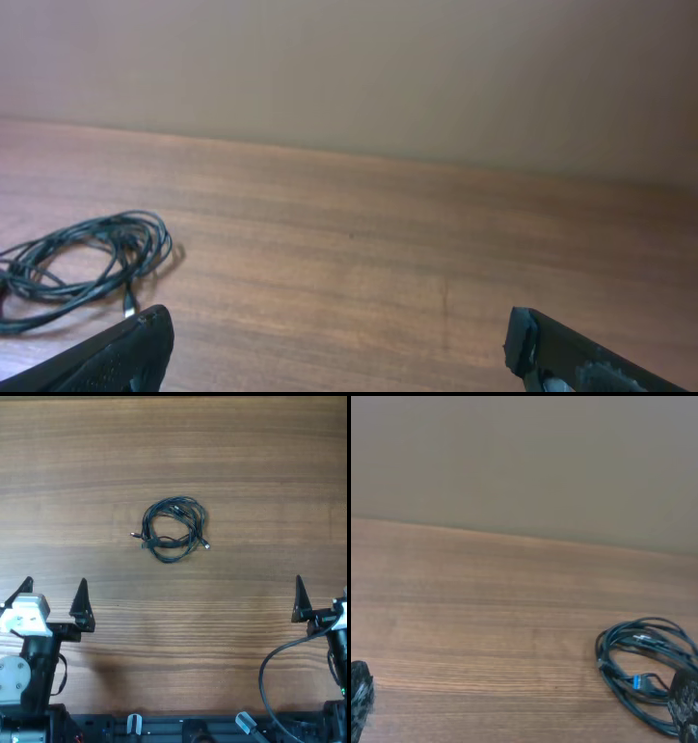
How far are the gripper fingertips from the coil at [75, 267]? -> 367 mm
